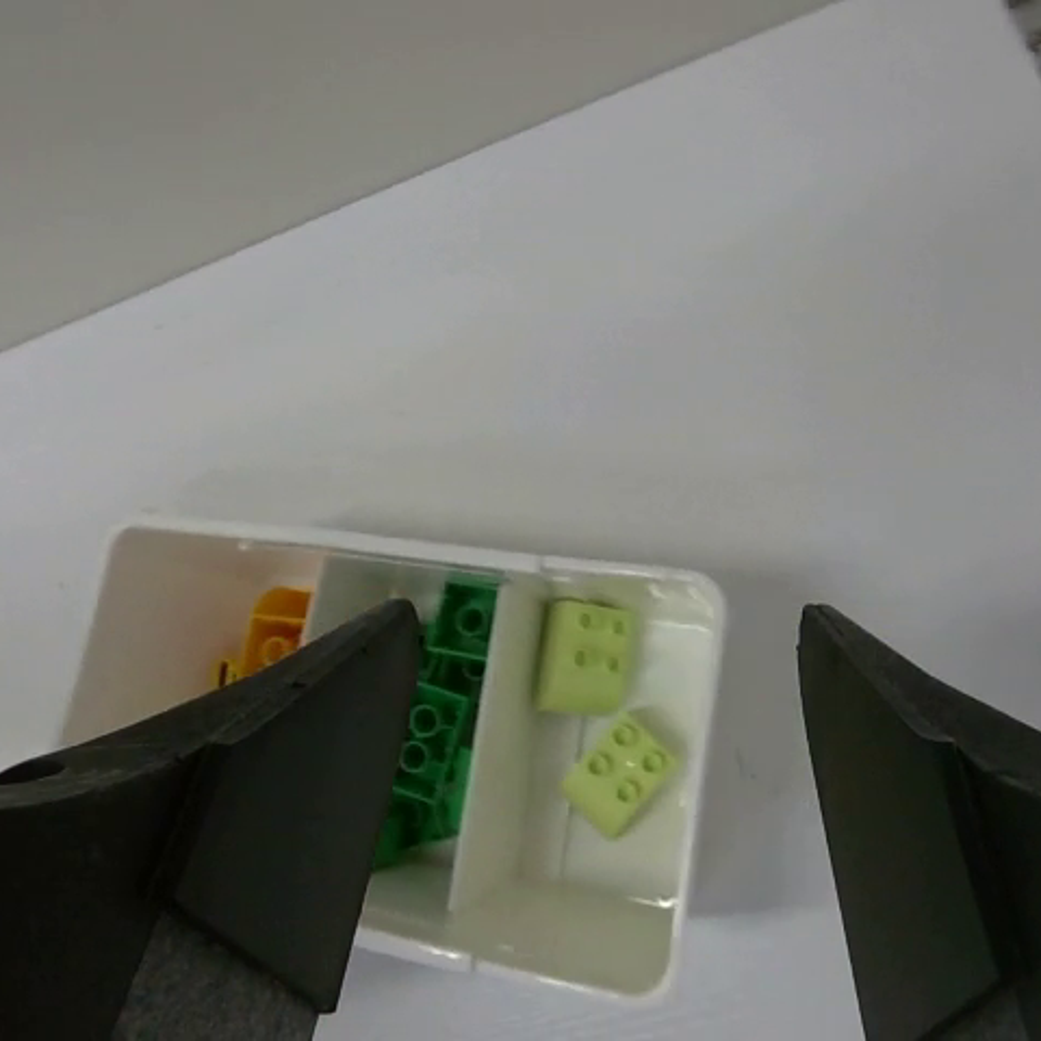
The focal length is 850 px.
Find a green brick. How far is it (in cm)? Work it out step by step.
Position in the image: (625, 770)
Edges: (585, 813), (653, 737)
Apparent size = √((653 - 585)² + (813 - 737)²) = 102 px
Real size ≈ 4.3 cm
Distance from the camera = focal length × real size / apparent size = 850 × 4.3 / 102 = 35.8 cm
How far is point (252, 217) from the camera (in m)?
0.489
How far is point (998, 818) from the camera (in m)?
0.067
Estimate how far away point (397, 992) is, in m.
0.380
